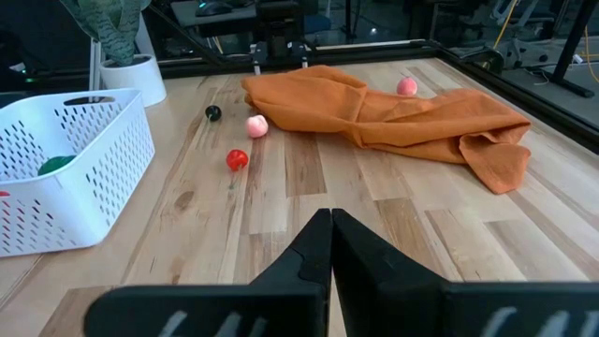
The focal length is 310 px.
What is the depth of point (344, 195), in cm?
32.1
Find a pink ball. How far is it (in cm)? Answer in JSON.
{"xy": [406, 85], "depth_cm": 51.6}
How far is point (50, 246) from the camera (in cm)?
27.2
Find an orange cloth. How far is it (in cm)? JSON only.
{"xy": [456, 127], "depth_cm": 34.8}
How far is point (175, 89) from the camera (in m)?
0.63
